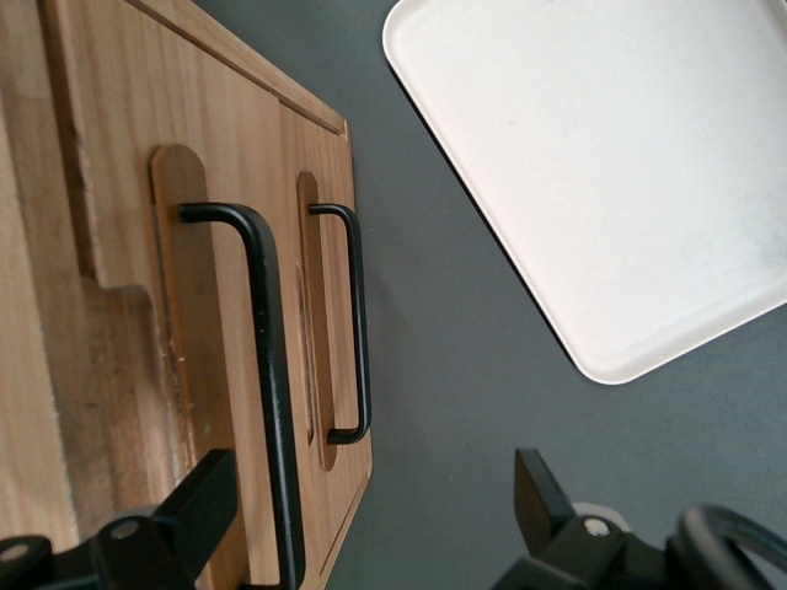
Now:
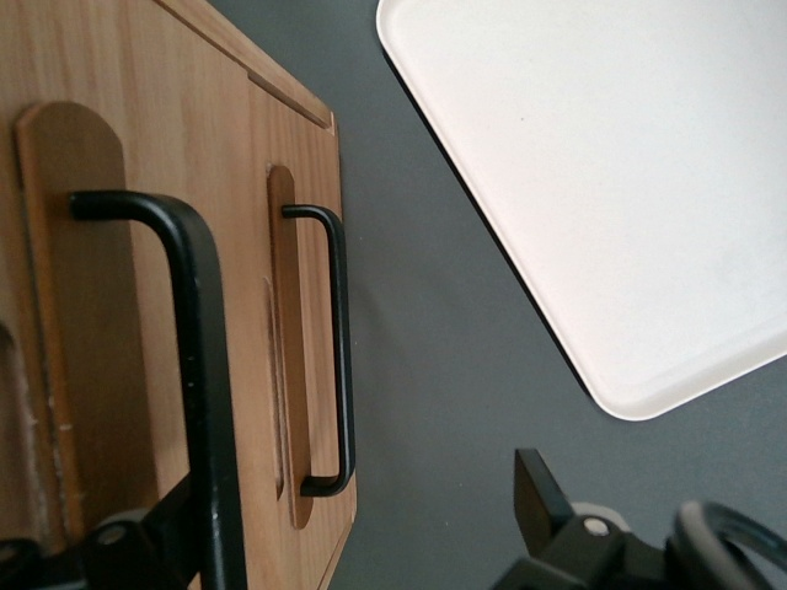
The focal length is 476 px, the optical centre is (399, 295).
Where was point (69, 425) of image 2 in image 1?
[183, 358]
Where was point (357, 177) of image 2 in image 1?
[367, 176]
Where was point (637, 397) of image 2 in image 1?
[615, 364]
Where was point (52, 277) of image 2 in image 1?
[171, 261]
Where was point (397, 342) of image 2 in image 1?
[405, 320]
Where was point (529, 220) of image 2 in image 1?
[518, 211]
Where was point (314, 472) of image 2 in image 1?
[337, 425]
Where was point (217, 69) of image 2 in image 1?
[258, 101]
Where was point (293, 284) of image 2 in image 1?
[317, 269]
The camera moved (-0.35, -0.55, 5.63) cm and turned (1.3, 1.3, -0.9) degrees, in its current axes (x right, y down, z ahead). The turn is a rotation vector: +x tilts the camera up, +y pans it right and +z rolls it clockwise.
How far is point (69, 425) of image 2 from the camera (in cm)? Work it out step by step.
Same point in image 1: (183, 358)
Lens distortion: small
Without the rotation = (183, 358) rotated by (-1.3, -1.3, 0.9) degrees = (168, 366)
Parallax in x = 168 - 69 = 99 px
Pixels from centre = 168 - 399 = -231 px
Depth = (focal length * move right - pixels from centre * move ahead) / parallax = (476 * (-0.35) - (-231) * 5.63) / 99 = (-166.6 - (-1300.53)) / 99 = 1133.93 / 99 = 11.5 cm
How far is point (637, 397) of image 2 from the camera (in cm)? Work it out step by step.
Same point in image 1: (615, 364)
Lens distortion: small
Without the rotation = (615, 364) rotated by (-1.3, -1.3, 0.9) degrees = (602, 378)
Parallax in x = 602 - 637 = -35 px
Pixels from centre = 602 - 399 = 203 px
Depth = (focal length * move right - pixels from centre * move ahead) / parallax = (476 * (-0.35) - 203 * 5.63) / (-35) = (-166.6 - 1142.89) / (-35) = -1309.49 / (-35) = 37.4 cm
